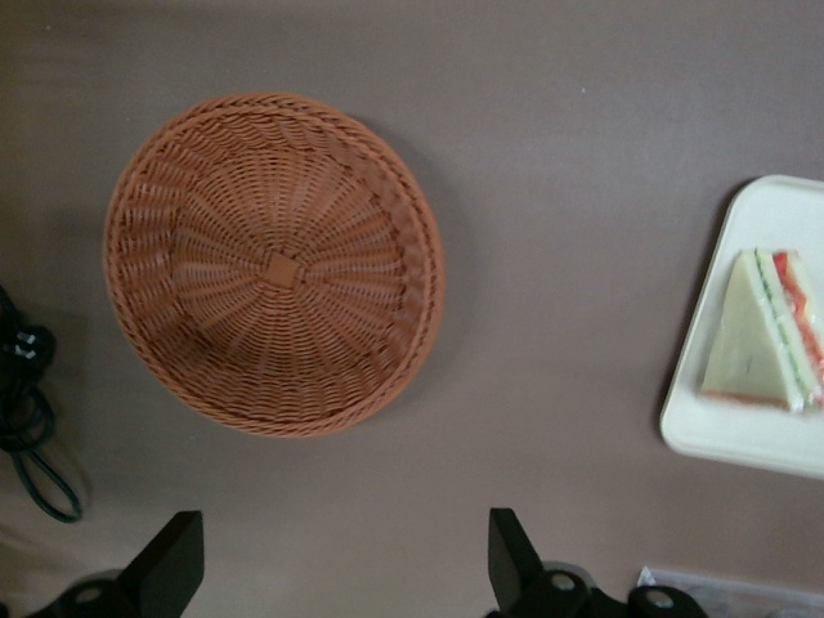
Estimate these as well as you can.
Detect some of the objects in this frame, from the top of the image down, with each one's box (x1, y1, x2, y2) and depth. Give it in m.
- brown wicker basket: [104, 94, 444, 436]; 0.456 m
- white rectangular plate: [660, 175, 824, 478]; 0.432 m
- sandwich: [700, 248, 824, 413]; 0.403 m
- black coiled cable: [0, 286, 82, 523]; 0.526 m

